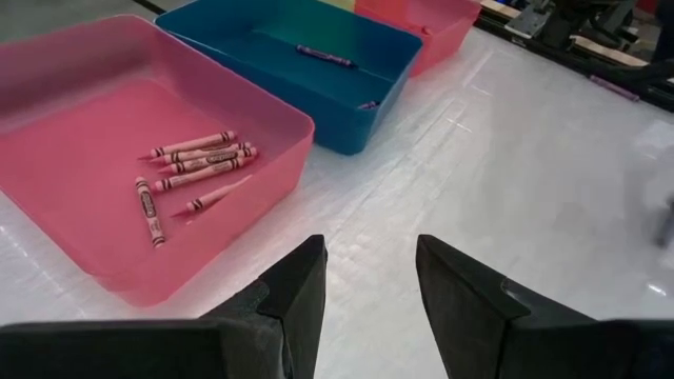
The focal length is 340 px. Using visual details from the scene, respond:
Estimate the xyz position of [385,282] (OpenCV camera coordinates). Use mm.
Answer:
(38, 73, 278)

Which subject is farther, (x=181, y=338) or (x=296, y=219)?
(x=296, y=219)

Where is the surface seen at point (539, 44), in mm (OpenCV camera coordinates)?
(371, -275, 626)

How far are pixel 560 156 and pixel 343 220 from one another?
1.057 ft

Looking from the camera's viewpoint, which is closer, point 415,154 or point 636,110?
point 415,154

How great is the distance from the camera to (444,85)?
504mm

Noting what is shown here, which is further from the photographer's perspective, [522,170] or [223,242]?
[522,170]

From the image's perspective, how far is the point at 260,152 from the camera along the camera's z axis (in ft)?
1.123

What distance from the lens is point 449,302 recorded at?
81mm

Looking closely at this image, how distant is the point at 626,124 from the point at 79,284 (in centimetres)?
71.2

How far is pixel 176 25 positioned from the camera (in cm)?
41.1

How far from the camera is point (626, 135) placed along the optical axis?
50.5 cm

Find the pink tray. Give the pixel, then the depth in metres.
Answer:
(63,125), 0.321 metres

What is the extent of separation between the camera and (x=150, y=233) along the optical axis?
26.6 cm

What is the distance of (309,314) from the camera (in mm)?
79

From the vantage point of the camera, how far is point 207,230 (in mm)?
224

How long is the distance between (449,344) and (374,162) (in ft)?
0.964

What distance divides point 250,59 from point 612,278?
483 millimetres
